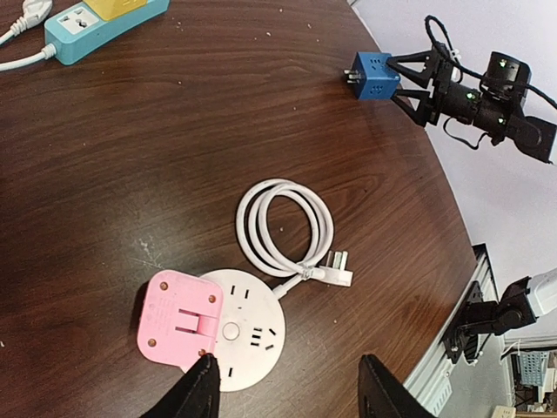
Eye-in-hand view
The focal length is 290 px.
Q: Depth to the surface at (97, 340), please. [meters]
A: Close to 0.182m.
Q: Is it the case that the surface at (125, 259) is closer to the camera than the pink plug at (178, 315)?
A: nope
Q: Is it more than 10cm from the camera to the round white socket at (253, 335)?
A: yep
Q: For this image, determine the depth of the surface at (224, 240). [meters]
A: 0.265m, roughly.
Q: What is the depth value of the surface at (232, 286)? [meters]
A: The camera is 0.227m from the surface at (232, 286).
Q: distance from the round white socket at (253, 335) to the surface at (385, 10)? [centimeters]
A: The distance is about 74.5cm.
